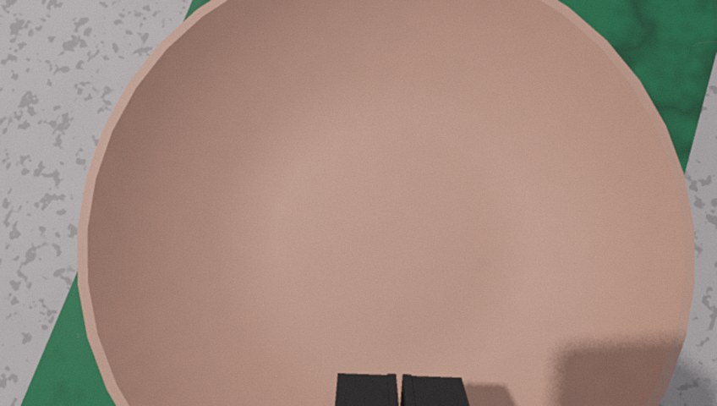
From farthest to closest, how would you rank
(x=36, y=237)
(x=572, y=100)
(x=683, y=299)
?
(x=36, y=237)
(x=572, y=100)
(x=683, y=299)

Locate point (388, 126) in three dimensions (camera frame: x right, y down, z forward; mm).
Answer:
(11, -29, 166)

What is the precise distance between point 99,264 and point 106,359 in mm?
28

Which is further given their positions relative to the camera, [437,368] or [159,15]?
[159,15]

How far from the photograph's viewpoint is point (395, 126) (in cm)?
16.6

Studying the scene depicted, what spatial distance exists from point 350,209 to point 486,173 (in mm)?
53

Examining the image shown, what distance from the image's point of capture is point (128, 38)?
6.96 inches

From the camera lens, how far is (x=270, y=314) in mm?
158

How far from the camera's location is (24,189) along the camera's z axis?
169 millimetres

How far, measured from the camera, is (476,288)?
0.158 m

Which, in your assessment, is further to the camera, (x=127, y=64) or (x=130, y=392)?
(x=127, y=64)

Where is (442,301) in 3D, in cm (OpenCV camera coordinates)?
(3.0, 3.6, 15.8)

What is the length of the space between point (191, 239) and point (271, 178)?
0.117 ft

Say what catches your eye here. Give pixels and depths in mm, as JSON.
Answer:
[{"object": "bowl", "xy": [385, 210], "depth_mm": 162}]

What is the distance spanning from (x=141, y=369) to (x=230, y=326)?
0.030m

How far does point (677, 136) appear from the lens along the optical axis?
0.553 ft

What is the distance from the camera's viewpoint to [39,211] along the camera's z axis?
0.168m

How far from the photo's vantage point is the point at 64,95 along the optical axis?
0.174 m
